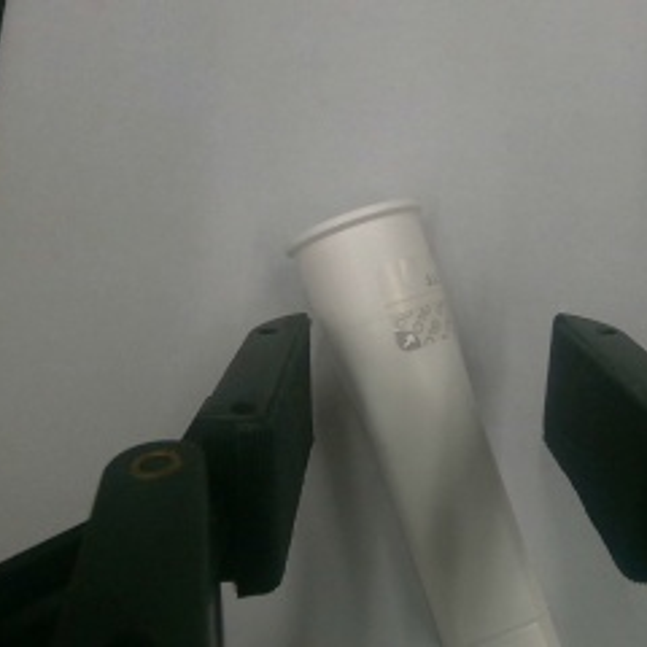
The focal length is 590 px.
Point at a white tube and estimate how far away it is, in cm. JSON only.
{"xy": [381, 311], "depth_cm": 9.8}
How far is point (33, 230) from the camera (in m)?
0.121
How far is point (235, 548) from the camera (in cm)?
7.0
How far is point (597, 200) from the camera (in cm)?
12.6
